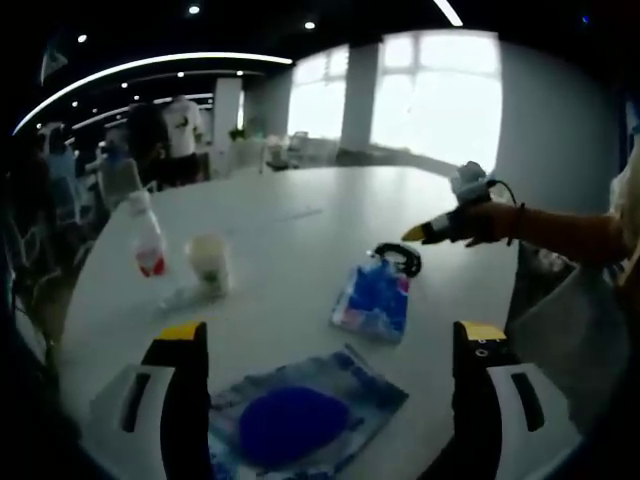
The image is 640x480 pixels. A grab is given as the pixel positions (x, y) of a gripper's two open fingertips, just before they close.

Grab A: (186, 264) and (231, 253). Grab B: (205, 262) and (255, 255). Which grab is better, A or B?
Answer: A

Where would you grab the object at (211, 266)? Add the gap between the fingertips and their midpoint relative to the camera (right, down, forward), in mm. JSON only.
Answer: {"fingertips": [[184, 269], [234, 257]], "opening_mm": 83, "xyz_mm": [-179, 43, 282]}

